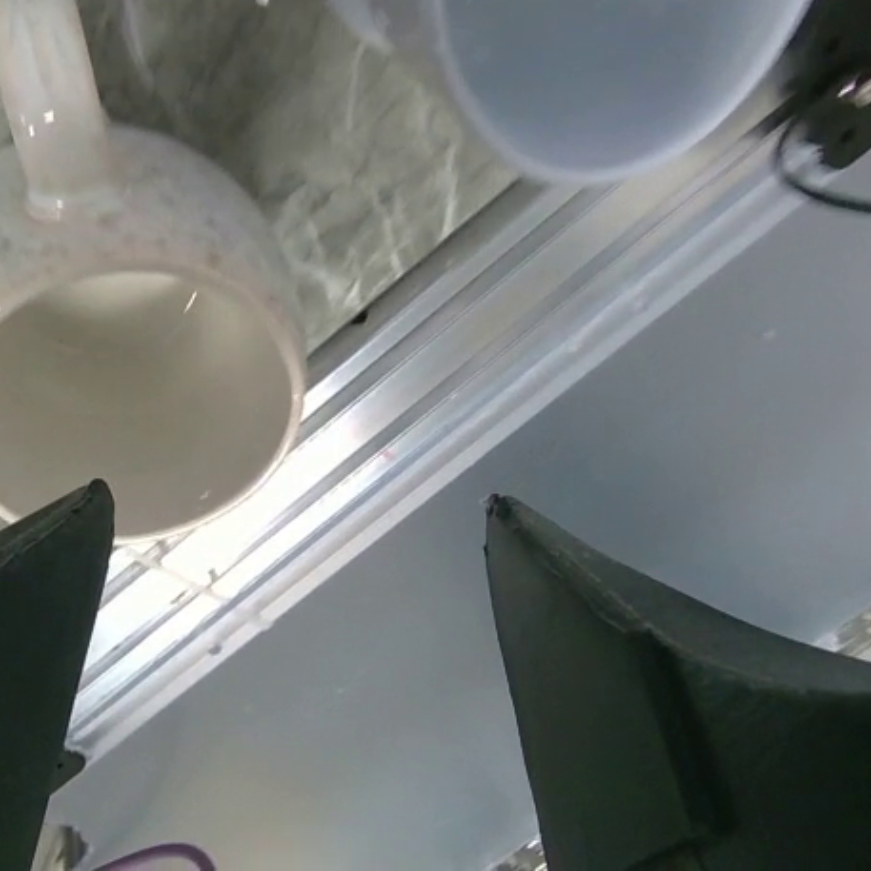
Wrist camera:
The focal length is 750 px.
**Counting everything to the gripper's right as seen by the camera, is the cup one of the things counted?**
yes

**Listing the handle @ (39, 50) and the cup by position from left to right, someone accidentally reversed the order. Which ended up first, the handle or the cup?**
the cup

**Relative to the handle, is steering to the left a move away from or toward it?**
toward

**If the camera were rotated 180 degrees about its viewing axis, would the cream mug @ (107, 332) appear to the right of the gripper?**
yes

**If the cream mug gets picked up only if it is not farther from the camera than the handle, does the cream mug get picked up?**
no

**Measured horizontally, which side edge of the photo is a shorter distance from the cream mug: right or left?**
left

